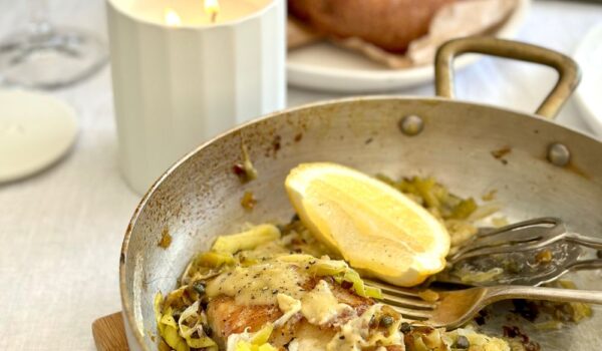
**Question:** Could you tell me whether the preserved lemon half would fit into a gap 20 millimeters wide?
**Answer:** No.

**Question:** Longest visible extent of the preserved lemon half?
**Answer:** 80 millimeters.

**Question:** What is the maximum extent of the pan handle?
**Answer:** 70 millimeters.

